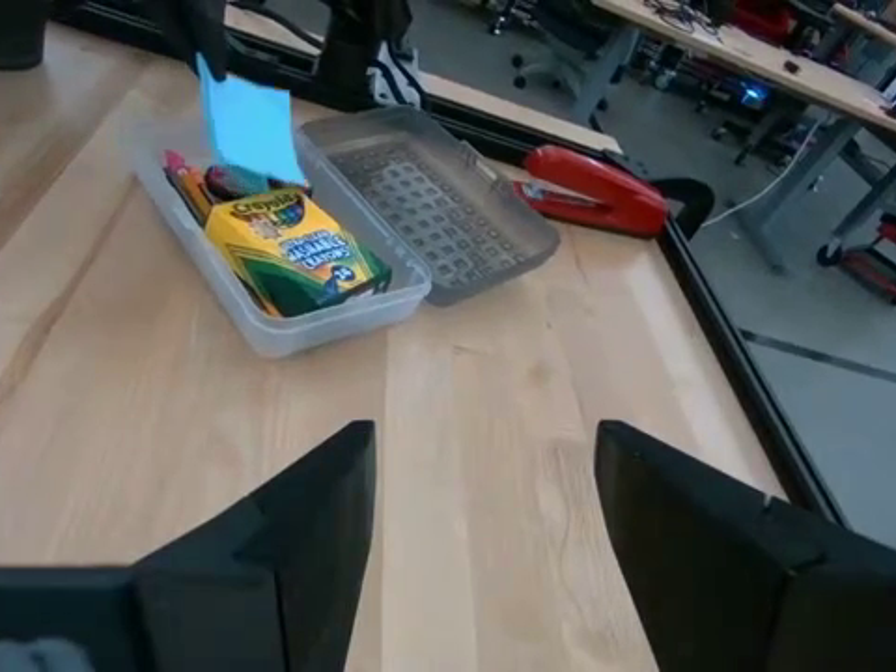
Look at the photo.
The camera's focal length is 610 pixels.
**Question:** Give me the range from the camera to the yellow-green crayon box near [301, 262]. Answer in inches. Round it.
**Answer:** 14 in

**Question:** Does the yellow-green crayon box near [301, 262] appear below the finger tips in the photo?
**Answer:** no

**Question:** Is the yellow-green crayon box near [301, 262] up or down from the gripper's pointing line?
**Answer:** down

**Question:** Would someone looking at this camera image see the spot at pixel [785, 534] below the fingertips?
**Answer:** yes

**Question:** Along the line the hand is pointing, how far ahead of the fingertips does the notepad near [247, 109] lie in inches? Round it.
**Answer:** 13 in

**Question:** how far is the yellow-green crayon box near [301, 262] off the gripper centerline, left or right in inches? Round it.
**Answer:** left: 3 in

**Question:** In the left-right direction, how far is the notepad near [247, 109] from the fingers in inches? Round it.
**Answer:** left: 5 in

